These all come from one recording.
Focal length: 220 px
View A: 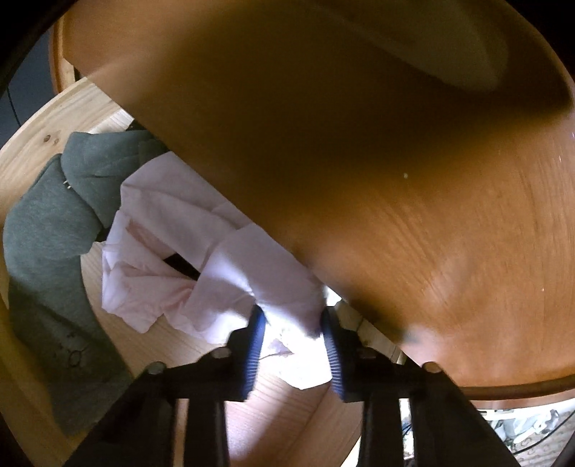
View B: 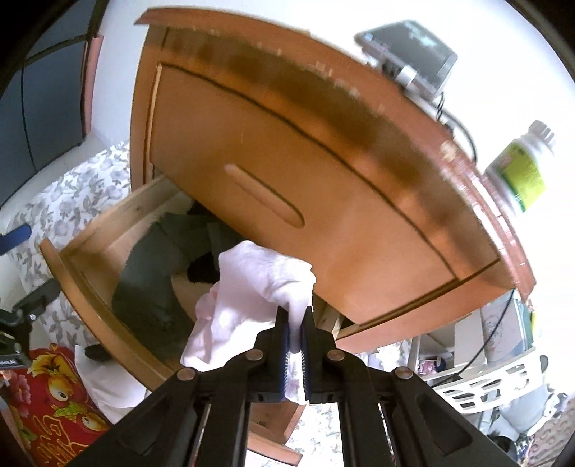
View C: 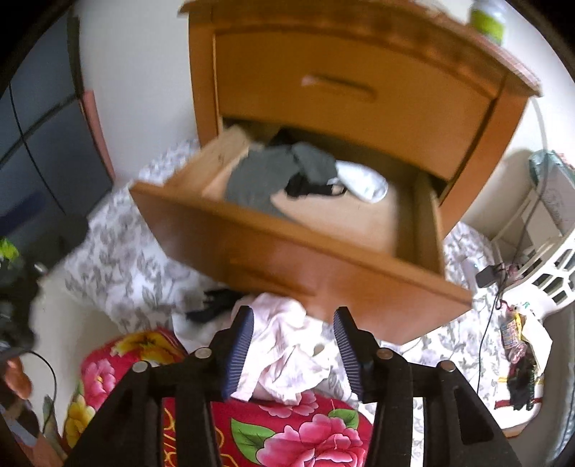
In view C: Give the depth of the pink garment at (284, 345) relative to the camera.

The camera sees the pink garment at (284, 345) at a depth of 216 mm.

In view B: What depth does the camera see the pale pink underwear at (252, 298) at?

From the look of it, the pale pink underwear at (252, 298) is 126 mm from the camera.

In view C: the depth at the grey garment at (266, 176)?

Relative to the camera, the grey garment at (266, 176) sits at a depth of 298 mm.

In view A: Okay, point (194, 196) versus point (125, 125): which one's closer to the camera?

The nearer to the camera, of point (194, 196) and point (125, 125), is point (194, 196).

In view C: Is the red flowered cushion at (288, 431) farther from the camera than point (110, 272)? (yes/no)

no

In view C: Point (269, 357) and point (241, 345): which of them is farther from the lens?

Of point (269, 357) and point (241, 345), the more distant from the viewpoint is point (269, 357).

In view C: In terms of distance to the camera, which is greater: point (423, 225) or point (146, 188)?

Ranking point (423, 225) and point (146, 188) by depth, the farther comes out as point (423, 225).

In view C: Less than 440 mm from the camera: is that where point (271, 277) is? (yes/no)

yes

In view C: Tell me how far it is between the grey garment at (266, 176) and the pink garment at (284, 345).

Taking depth into account, the grey garment at (266, 176) and the pink garment at (284, 345) are 222 mm apart.

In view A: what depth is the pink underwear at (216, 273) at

The pink underwear at (216, 273) has a depth from the camera of 110 mm.

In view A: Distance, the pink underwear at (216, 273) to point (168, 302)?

Measured point to point, the pink underwear at (216, 273) and point (168, 302) are 43 mm apart.

